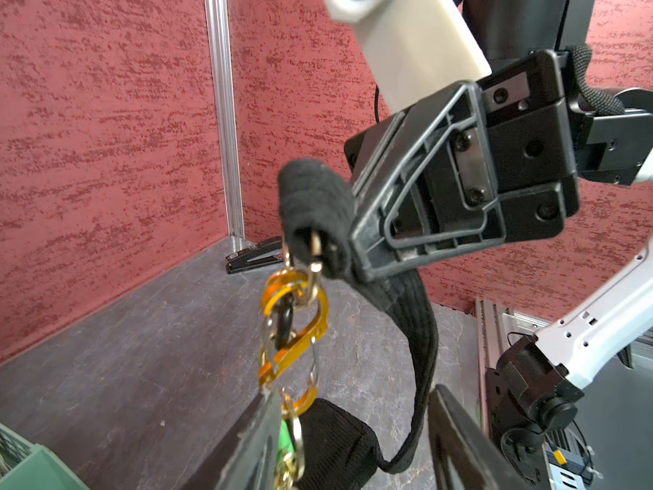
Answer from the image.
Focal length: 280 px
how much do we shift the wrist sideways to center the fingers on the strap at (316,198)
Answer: Around 8 millimetres left.
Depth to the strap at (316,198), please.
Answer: The camera is 63 millimetres from the strap at (316,198).
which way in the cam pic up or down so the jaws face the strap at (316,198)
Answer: Nudge it up.
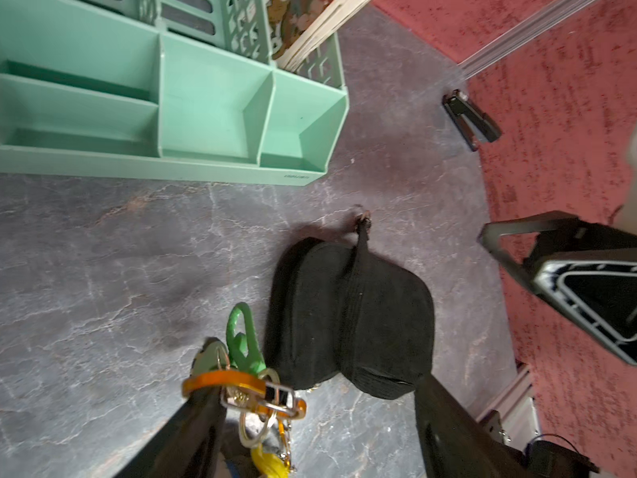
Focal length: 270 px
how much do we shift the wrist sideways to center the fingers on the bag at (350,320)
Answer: Around 32 millimetres right.
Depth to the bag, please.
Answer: The camera is 279 millimetres from the bag.
